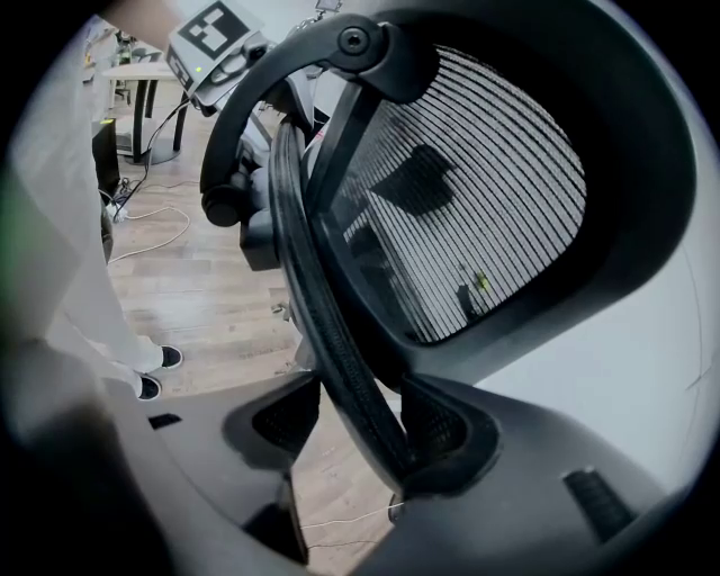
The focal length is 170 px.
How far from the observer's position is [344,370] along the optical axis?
9.0 centimetres

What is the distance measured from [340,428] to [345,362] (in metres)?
1.168

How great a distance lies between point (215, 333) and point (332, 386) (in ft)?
3.036

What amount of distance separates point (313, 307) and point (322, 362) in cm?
3.3

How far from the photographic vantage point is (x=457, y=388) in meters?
0.063

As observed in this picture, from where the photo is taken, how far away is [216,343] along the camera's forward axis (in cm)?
64.7

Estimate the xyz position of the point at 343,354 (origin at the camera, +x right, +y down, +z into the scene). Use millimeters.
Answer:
(-10, 40, 94)

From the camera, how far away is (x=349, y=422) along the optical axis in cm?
7.9

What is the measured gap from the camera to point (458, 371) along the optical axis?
0.337 ft

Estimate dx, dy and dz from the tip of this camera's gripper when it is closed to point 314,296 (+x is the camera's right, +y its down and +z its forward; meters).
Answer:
(-0.023, -0.047, -0.002)

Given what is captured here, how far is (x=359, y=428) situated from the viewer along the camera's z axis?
0.075 meters

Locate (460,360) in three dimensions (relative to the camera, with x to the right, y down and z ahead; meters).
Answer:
(0.068, 0.051, 0.102)

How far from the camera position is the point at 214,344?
0.638 metres

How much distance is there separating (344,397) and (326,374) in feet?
0.055

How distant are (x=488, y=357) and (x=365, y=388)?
8.6 centimetres

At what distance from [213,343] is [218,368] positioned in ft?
0.398

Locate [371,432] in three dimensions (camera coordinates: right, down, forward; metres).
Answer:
(0.005, 0.077, 0.073)

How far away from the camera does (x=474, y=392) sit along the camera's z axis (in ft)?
0.199

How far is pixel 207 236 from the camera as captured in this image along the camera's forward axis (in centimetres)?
85.0
